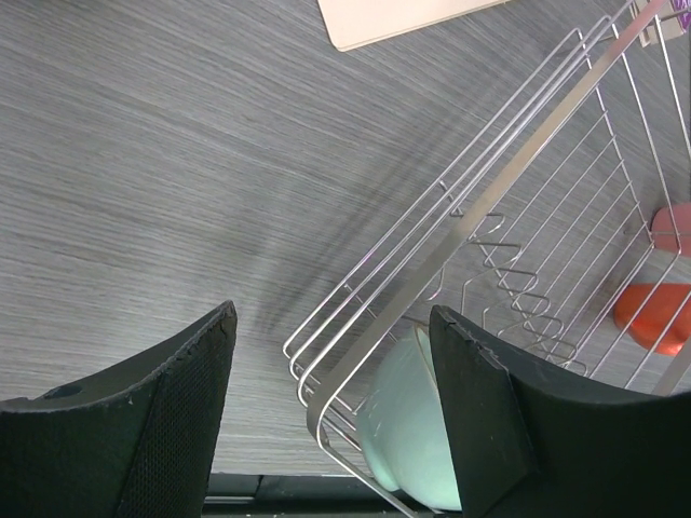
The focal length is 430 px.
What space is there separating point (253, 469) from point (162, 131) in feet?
0.808

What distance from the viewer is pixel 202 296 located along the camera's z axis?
28.3 cm

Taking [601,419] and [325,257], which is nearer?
[601,419]

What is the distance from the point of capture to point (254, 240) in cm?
29.4

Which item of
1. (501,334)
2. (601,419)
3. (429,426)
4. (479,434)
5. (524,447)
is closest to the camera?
(601,419)

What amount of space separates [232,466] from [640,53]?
58.4cm

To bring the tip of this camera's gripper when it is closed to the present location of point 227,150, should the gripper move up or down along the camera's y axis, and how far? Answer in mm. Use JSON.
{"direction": "up", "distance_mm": 91}

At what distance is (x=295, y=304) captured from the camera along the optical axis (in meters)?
0.314

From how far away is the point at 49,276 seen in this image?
0.242 m

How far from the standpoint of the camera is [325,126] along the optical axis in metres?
0.309

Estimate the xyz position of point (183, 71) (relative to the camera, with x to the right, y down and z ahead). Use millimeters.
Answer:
(-102, -118, 261)

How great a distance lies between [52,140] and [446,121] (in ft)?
0.927

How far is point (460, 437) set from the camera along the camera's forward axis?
0.372 ft

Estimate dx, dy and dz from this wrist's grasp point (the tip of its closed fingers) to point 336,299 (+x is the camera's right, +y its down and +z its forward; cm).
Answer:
(-0.5, 1.1, 18.0)

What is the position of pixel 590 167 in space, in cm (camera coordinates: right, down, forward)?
(26.1, -10.1, 45.2)

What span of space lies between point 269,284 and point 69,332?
12.5 centimetres

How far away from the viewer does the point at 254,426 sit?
0.311 m

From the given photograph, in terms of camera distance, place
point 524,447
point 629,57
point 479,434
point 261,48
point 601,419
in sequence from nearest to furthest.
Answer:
point 601,419
point 524,447
point 479,434
point 261,48
point 629,57

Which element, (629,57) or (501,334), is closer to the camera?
(501,334)

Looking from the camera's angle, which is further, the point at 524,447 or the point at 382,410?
the point at 382,410

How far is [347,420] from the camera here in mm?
334

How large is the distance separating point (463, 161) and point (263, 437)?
0.918 ft

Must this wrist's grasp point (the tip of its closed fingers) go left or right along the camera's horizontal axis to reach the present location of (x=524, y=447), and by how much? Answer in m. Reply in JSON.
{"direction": "right", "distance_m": 0.035}

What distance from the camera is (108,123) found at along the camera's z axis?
246 mm

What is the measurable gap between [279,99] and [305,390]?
213 mm

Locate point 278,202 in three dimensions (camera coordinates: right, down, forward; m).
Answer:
(-0.048, -0.042, 0.299)

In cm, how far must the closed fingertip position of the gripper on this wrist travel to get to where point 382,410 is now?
11.0
